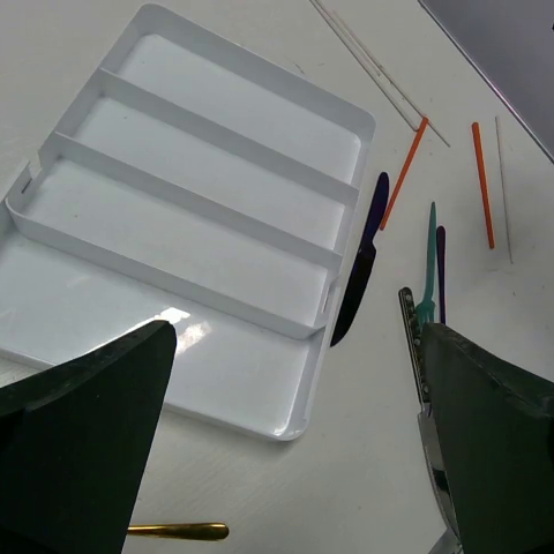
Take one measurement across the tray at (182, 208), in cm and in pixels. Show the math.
Actual span ≈ 27.4 cm
Opposite edges: (28, 163), (341, 264)
Span in pixels = √((341 − 28)² + (264 − 163)²) = 329 px
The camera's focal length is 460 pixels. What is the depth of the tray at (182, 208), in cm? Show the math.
Depth = focal length × actual span / span in pixels = 460 × 27.4 / 329 = 38.3 cm
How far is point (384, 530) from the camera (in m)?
0.376
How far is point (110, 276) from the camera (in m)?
0.366
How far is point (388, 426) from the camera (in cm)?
41.1
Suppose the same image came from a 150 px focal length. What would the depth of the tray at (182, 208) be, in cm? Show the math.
Depth = focal length × actual span / span in pixels = 150 × 27.4 / 329 = 12.5 cm
